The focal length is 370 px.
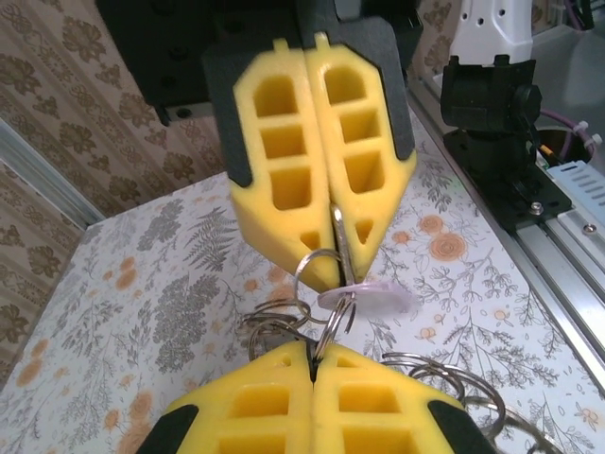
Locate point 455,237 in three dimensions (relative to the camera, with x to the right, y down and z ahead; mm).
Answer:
(170, 12, 416)

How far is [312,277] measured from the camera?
9.9cm

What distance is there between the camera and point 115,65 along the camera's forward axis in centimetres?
63.4

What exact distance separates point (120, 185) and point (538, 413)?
818mm

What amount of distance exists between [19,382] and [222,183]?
17.16 inches

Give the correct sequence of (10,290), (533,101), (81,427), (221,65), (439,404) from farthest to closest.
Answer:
(10,290)
(81,427)
(533,101)
(221,65)
(439,404)

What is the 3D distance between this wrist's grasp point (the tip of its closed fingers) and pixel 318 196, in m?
0.042

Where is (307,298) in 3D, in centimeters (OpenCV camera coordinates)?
(0.2, 8.4, 43.6)

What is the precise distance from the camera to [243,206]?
93 mm

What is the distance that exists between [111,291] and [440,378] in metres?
0.517

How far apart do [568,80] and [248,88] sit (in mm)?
610

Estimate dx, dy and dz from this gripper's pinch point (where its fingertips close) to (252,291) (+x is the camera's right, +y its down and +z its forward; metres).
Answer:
(-0.070, 0.049, 0.384)

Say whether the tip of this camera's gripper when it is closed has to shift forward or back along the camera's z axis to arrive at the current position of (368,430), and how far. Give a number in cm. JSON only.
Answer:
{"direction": "back", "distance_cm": 3.5}

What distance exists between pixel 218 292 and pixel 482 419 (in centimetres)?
33.9

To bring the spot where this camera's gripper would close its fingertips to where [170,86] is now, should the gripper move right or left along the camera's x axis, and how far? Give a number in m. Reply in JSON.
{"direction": "left", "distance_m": 0.047}

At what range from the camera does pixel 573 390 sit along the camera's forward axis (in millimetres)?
280

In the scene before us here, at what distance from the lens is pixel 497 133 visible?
0.395 meters

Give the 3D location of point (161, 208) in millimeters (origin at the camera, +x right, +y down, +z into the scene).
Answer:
(-285, -38, 725)

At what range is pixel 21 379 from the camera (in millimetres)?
531

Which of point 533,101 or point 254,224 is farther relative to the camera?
point 533,101

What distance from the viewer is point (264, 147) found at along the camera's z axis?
98 mm

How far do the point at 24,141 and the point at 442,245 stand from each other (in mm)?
786

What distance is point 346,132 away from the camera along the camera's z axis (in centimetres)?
10.2

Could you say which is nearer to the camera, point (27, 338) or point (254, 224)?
point (254, 224)

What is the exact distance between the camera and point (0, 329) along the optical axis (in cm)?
59.9

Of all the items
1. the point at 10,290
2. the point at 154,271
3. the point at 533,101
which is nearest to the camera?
the point at 533,101

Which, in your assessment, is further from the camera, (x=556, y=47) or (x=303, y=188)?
(x=556, y=47)
